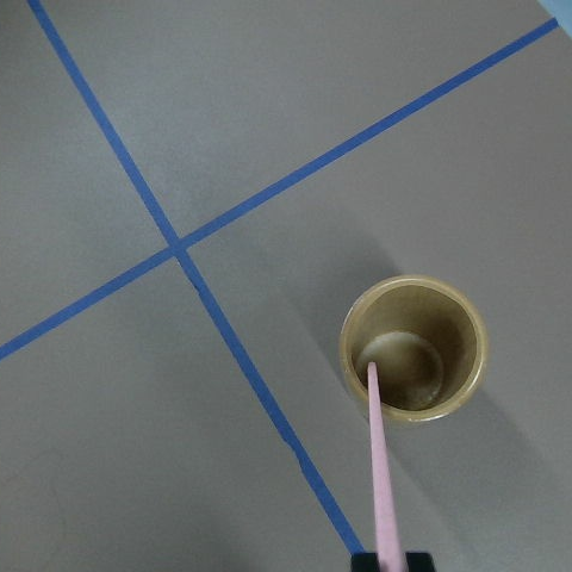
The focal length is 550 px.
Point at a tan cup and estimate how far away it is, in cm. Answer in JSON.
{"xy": [411, 324], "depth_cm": 39.4}
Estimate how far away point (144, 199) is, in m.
0.472
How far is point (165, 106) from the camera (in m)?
0.496
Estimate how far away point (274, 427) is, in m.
0.419
